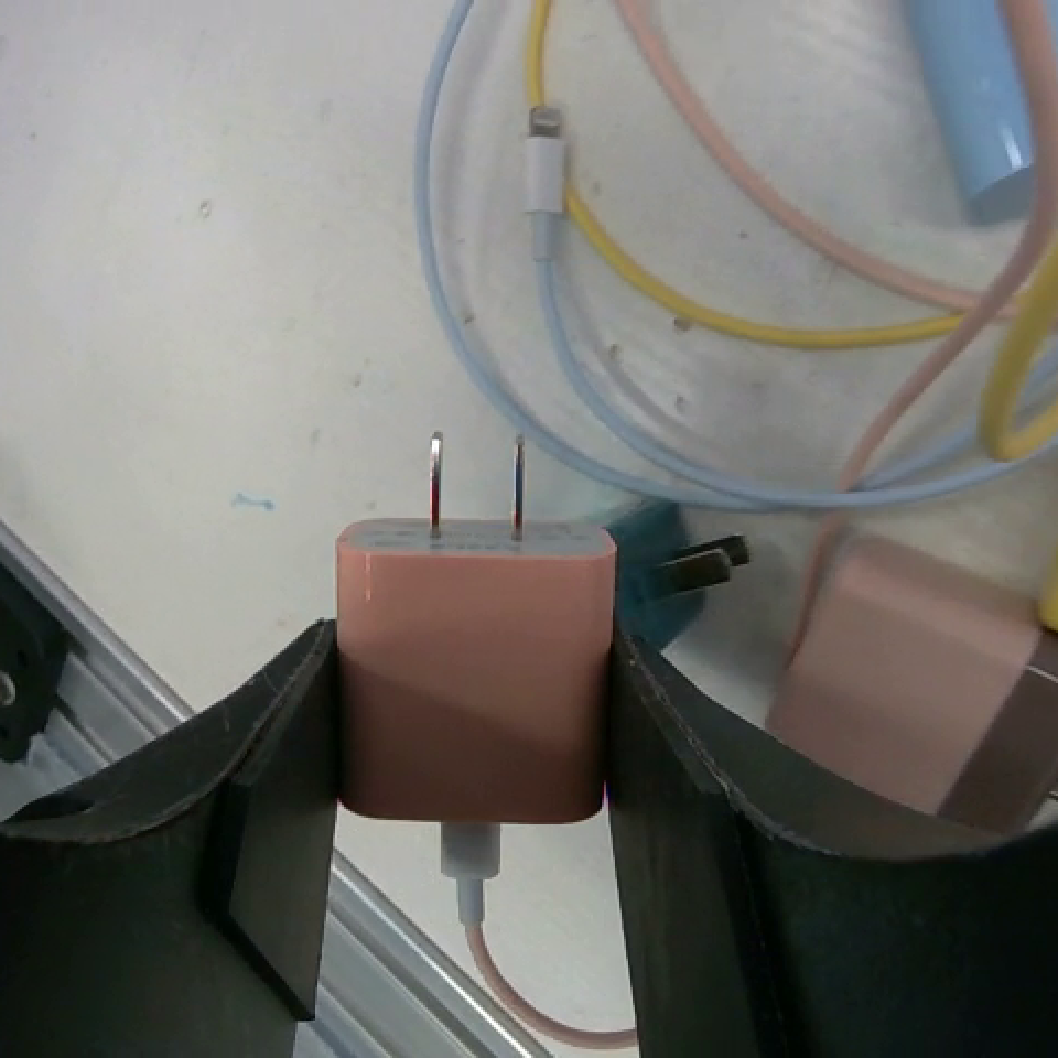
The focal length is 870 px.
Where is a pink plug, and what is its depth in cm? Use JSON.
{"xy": [472, 662], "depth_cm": 12.5}
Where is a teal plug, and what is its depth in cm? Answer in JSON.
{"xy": [675, 563], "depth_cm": 17.7}
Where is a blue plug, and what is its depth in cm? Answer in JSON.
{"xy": [977, 93], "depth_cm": 11.2}
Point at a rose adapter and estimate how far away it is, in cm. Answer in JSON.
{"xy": [929, 673], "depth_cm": 14.2}
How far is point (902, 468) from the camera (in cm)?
16.0
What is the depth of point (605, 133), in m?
0.173
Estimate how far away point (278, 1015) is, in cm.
9.6
